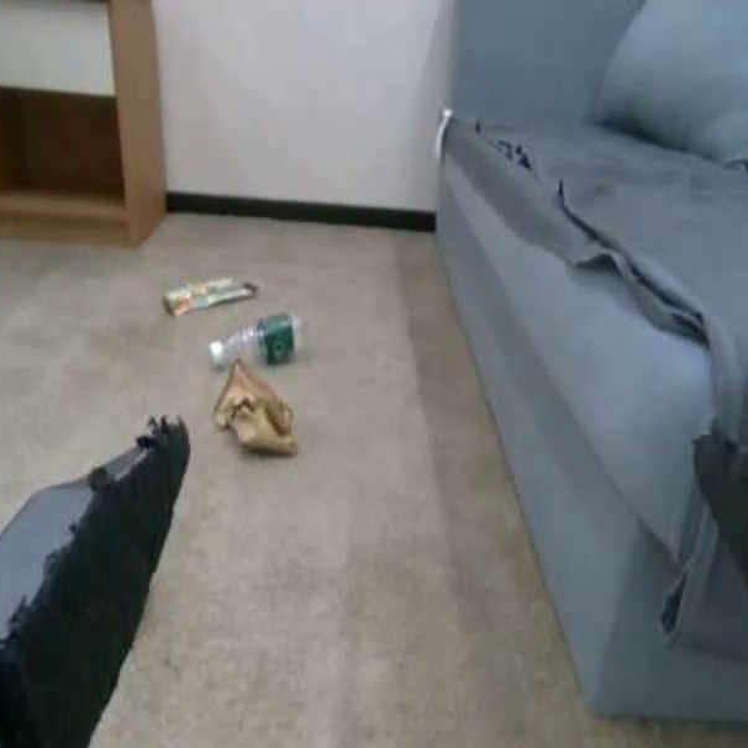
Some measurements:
- Give me a length estimate for the tan paper @ 248,409.
- 15.6 cm
- Of the bottle @ 269,341 and the tan paper @ 248,409, which lies nearer to the camera?
- the tan paper
- So how far is the bottle @ 269,341 from the tan paper @ 248,409?
- 21.0 cm
